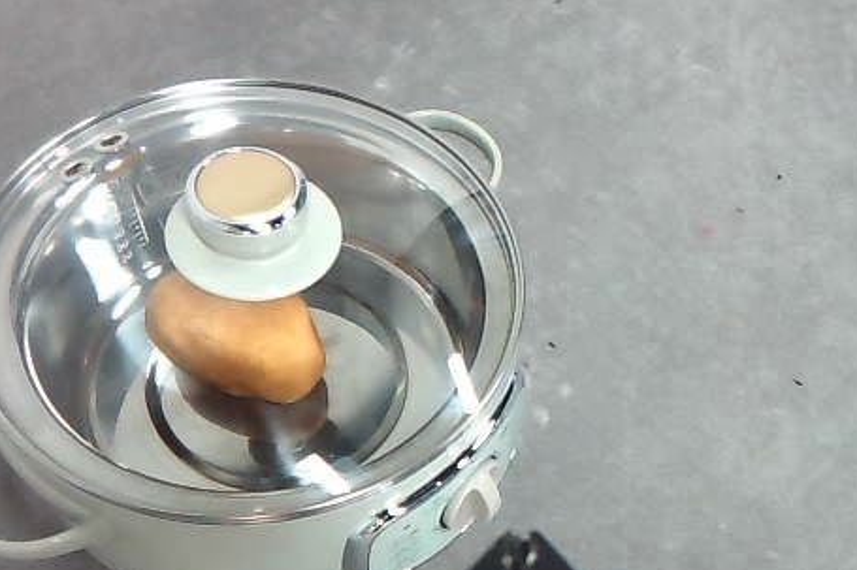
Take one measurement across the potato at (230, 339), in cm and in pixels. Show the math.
True size ≈ 8.8 cm
Edge pixels: (146, 324), (325, 357)
Size in pixels = √((325 − 146)² + (357 − 324)²) = 182 px
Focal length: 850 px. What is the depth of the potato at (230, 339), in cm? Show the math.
Depth = focal length × true size ÷ size in pixels = 850 × 8.8 ÷ 182 = 41.1 cm
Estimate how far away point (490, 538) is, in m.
0.483
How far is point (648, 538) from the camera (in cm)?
49.6
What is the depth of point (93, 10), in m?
0.650
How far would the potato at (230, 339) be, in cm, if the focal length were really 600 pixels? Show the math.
Depth = focal length × true size ÷ size in pixels = 600 × 8.8 ÷ 182 = 29.0 cm
